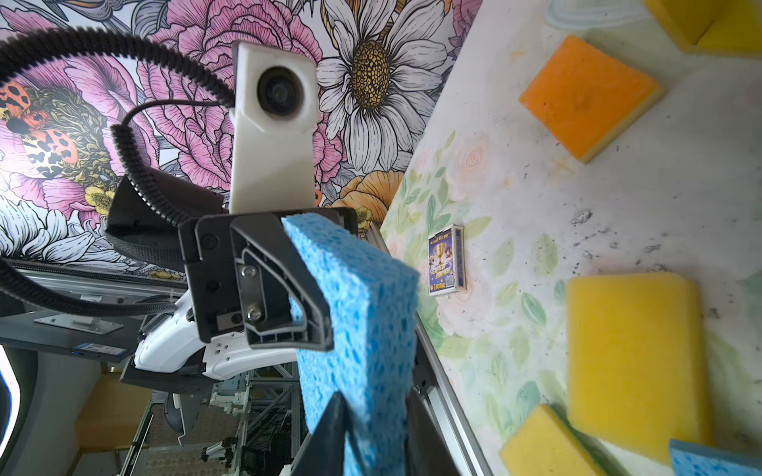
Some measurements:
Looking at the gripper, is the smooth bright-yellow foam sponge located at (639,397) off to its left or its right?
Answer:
Right
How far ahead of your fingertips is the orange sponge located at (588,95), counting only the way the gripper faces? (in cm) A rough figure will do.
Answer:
22 cm
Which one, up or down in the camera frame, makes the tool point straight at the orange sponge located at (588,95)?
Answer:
Up
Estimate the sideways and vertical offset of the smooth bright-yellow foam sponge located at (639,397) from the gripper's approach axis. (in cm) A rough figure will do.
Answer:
Right 18 cm, then down 7 cm
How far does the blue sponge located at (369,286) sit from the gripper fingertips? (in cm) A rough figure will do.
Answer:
5 cm
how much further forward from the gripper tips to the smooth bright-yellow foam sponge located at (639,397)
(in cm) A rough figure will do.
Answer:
5 cm
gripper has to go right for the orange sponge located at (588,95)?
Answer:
Yes
